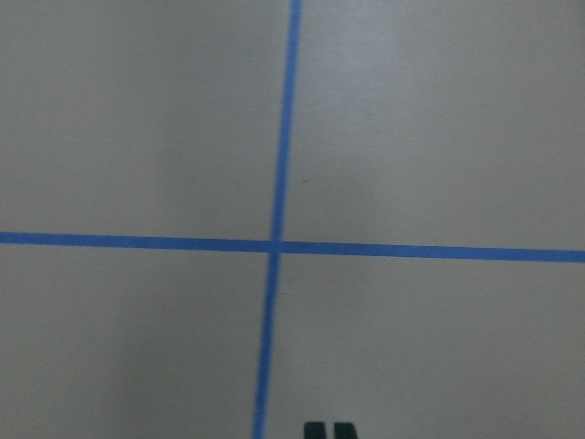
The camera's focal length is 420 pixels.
- Please determine how far apart pixel (406, 331) and pixel (338, 147) are. Use mm. A rough figure will do.
- 179 mm
- Please determine how far apart pixel (515, 58) and pixel (289, 304) are. Use mm. A rough figure will do.
- 320 mm
- Please determine how far apart pixel (116, 416) and pixel (567, 69) are. Use mm. A rough figure will do.
- 528 mm
- Find the distance between pixel (116, 416) and the camera. Use mm. A rough figure will do.
- 365 mm
- What is the depth value of pixel (406, 331)? Use mm. A rough figure will do.
- 380 mm
- How far is pixel (338, 147) from where the picture was taken? Use mm. A rough figure will do.
- 395 mm
- How far off is pixel (289, 304) from whoever took this picture? Use mm. A rough figure will do.
- 378 mm
